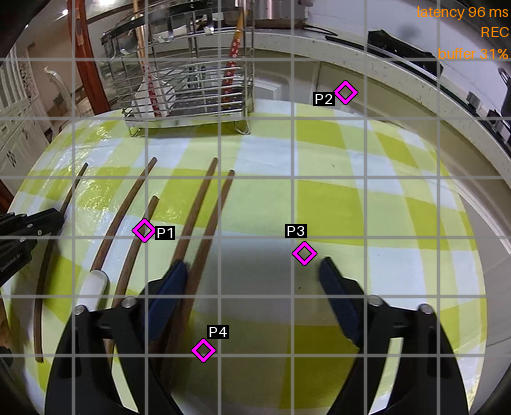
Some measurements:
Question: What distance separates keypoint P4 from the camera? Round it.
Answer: 9 centimeters.

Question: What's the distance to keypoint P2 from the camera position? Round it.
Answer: 29 centimeters.

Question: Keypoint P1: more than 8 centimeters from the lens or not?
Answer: Yes.

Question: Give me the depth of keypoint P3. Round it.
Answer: 13 centimeters.

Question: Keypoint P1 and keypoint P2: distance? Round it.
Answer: 38 centimeters.

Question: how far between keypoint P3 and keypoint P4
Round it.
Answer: 9 centimeters.

